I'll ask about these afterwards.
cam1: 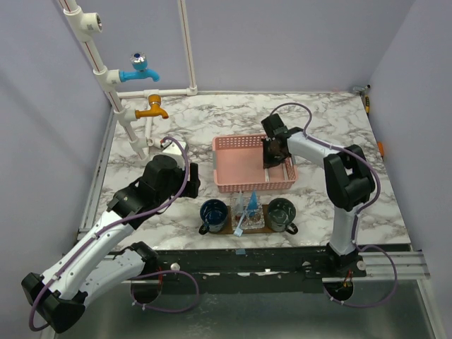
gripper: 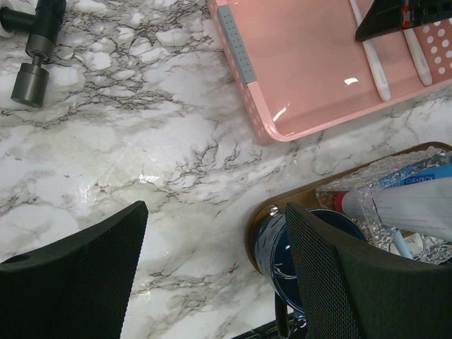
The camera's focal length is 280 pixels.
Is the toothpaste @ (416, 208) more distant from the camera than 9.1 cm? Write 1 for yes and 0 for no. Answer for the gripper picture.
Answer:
1
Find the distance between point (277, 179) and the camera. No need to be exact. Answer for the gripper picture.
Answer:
around 34 cm
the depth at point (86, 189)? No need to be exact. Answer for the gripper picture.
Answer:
around 31 cm
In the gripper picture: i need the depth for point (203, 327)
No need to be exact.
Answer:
around 32 cm
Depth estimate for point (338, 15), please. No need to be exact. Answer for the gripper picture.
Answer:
around 37 cm
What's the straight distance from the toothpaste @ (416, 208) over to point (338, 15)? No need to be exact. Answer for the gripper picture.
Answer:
around 29 cm
